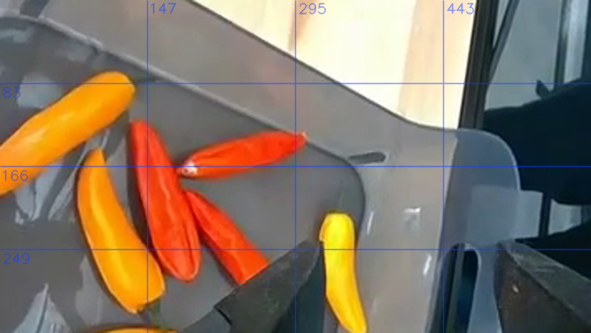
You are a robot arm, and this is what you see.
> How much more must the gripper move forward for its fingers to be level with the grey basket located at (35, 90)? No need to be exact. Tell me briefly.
8 cm.
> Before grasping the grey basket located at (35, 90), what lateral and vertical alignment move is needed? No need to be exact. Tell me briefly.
Approximately 12 cm left and 2 cm up.
